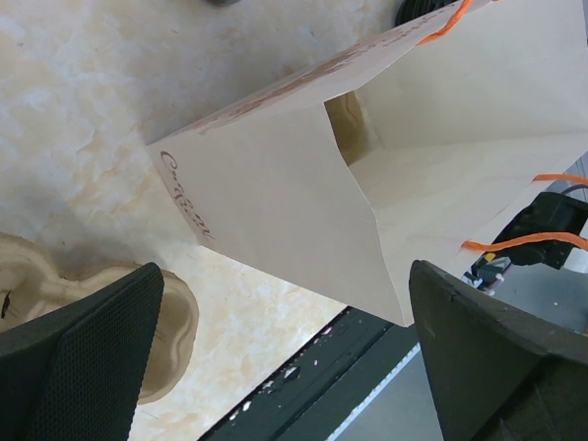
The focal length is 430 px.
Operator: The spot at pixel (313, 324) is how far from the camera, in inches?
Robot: roughly 20.0 in
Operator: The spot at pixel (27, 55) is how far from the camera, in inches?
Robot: roughly 13.3 in
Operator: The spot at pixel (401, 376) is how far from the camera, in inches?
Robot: roughly 23.0 in
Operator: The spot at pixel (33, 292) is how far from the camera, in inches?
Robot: roughly 11.8 in
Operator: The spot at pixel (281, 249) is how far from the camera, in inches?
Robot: roughly 10.5 in
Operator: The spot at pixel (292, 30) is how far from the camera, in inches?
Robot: roughly 18.2 in
